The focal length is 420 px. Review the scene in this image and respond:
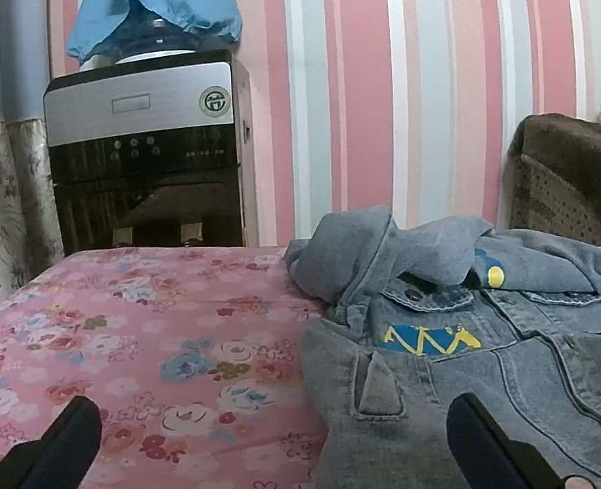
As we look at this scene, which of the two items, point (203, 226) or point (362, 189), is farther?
point (362, 189)

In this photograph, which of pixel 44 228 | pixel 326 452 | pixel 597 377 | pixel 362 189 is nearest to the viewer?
pixel 326 452

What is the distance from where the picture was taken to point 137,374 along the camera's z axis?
0.29m

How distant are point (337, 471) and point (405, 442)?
29mm

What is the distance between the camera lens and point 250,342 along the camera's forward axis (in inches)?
13.31

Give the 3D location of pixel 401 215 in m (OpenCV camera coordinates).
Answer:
(0.250, -0.073, 1.020)

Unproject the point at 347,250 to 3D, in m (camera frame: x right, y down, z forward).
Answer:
(0.038, 0.005, 0.342)

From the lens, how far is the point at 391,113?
3.099 ft

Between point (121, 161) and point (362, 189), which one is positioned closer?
point (121, 161)

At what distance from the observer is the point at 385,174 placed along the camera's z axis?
0.99m

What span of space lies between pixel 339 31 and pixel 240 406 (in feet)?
2.88

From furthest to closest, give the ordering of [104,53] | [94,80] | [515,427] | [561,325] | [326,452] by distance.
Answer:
[104,53] > [94,80] > [561,325] > [515,427] > [326,452]

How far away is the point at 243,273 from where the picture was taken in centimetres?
48.5

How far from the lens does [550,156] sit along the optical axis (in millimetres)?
772

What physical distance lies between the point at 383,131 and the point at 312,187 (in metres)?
0.22

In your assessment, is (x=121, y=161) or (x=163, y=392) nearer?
(x=163, y=392)

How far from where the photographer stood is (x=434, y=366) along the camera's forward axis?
0.903 ft

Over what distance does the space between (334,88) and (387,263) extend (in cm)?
69.6

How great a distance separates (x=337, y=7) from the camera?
86.9 cm

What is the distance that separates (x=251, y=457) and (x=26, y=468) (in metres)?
0.17

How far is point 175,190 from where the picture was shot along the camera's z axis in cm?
69.8

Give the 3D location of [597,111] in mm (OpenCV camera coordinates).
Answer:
(822, -384, 911)

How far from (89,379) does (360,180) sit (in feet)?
2.68
